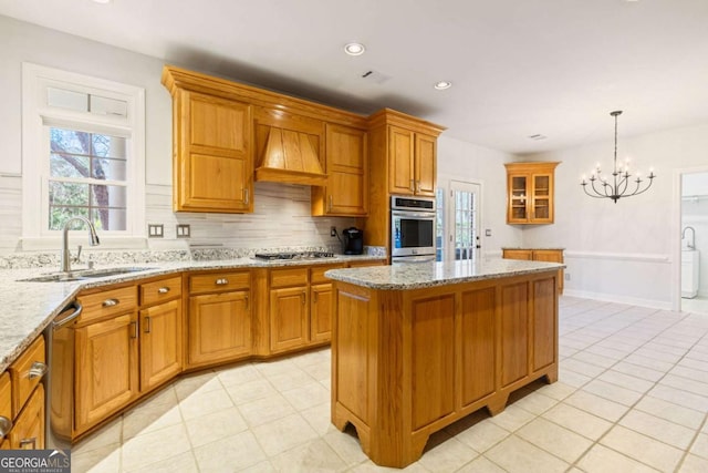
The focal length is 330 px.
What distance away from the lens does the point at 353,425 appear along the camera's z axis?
194cm

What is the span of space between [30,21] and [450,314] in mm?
3581

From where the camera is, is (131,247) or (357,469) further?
(131,247)

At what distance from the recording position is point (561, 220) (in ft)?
19.9

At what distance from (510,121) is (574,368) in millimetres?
3226

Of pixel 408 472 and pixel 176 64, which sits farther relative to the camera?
pixel 176 64

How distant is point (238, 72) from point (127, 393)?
2.81m

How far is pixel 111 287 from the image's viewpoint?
198cm

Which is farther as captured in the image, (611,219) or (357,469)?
(611,219)

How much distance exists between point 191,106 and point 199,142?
0.30 m

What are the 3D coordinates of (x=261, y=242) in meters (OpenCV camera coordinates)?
(-0.97, 0.06, 3.48)

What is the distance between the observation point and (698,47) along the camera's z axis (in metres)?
2.69

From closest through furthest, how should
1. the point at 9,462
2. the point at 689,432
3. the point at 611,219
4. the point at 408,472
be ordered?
the point at 9,462, the point at 408,472, the point at 689,432, the point at 611,219

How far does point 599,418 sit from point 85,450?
2985 millimetres

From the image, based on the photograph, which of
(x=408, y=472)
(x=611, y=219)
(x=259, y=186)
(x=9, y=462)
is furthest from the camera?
(x=611, y=219)

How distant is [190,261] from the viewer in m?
2.96

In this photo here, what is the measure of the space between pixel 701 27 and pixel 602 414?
287 cm

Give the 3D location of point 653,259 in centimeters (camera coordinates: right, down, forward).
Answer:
(457, 35, 505)

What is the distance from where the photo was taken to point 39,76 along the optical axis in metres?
2.46

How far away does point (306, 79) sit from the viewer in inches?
131

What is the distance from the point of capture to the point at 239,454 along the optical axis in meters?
1.75

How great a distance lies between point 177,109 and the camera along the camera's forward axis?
2805 millimetres

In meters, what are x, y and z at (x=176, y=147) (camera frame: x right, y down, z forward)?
(-1.53, -0.77, 2.86)
